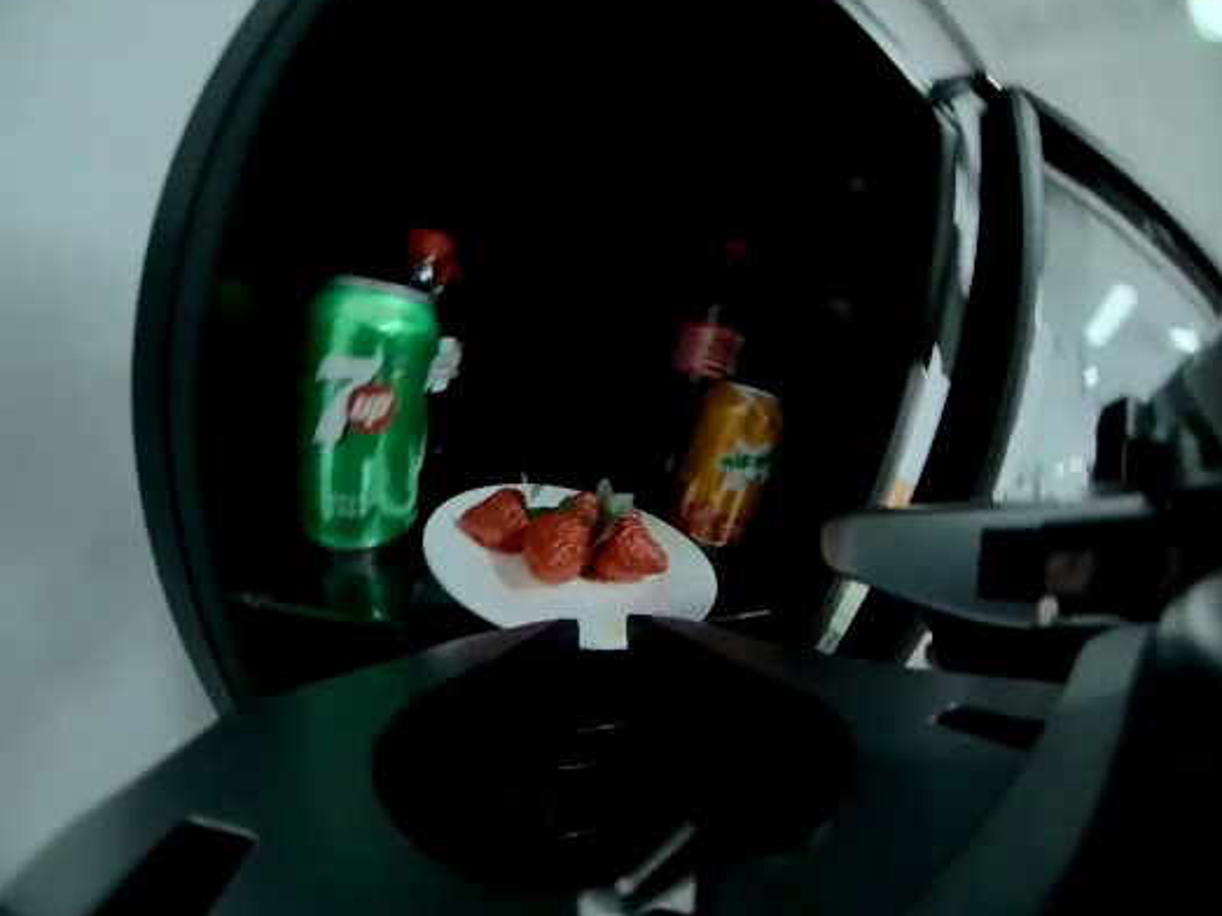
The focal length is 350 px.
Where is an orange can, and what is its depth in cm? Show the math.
Position in the image: (730, 461)
Endpoints: (687, 452), (766, 481)
Size in pixels = sqrt((766 - 687)^2 + (481 - 452)^2) = 84 px
Real size ≈ 5.6 cm
Distance from the camera = focal length * real size / size in pixels = 350 * 5.6 / 84 = 23.3 cm
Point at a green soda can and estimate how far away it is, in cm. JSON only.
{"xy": [368, 419], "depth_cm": 12.3}
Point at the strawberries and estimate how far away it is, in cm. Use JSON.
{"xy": [568, 536], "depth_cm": 14.8}
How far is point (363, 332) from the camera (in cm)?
11.5
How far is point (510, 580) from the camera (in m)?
0.144
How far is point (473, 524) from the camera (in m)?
0.163
